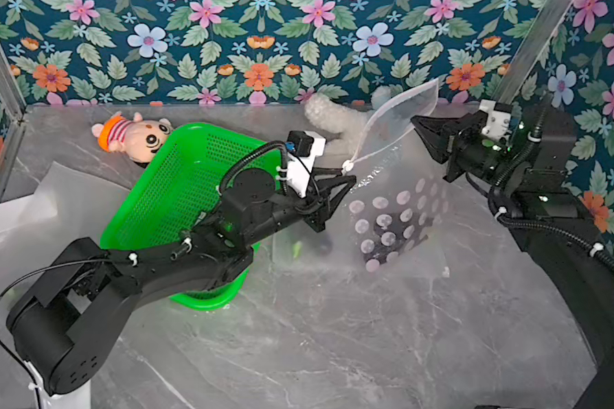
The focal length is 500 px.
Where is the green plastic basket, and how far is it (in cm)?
(178, 182), 106.0 cm
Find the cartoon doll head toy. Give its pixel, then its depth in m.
(143, 141), 1.057 m
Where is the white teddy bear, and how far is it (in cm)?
(331, 120), 106.9 cm
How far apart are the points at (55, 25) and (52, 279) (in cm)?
72.5
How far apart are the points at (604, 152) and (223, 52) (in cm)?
77.2
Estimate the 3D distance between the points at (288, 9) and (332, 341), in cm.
66.0
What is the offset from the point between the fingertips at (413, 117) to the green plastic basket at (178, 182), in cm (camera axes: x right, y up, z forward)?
-39.9, -11.8, 26.7
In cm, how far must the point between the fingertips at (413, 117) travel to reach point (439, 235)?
30.2
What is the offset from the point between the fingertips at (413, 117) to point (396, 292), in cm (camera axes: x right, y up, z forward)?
1.8, -31.3, 13.4
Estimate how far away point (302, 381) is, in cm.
83.4
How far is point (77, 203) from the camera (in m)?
1.022
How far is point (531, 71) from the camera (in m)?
1.139
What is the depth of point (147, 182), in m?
0.982
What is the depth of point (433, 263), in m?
0.973
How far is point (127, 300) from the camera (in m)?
0.477
